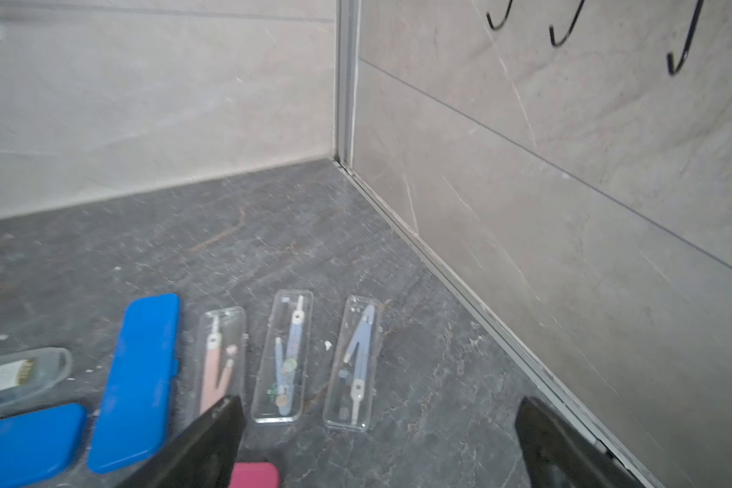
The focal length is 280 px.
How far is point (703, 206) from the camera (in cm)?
22.8
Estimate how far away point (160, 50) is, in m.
0.411
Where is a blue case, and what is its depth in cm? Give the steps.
Pixel: (138, 380)
Edge pixels: (108, 377), (171, 392)
Apparent size = sqrt((171 - 108)**2 + (392 - 377)**2) = 65 px
True size ~ 5.7 cm
Depth = focal length * true size / apparent size = 280 * 5.7 / 65 = 24.6 cm
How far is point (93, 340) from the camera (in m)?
0.290
